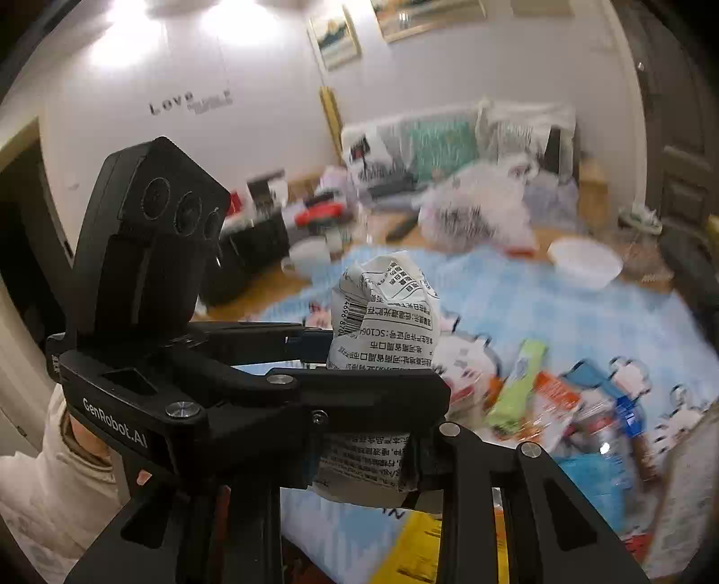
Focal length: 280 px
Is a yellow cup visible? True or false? False.
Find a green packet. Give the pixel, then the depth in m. x=517, y=382, 0.230 meters
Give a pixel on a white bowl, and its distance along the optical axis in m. x=584, y=265, 0.361 meters
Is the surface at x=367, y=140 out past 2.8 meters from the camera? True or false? False.
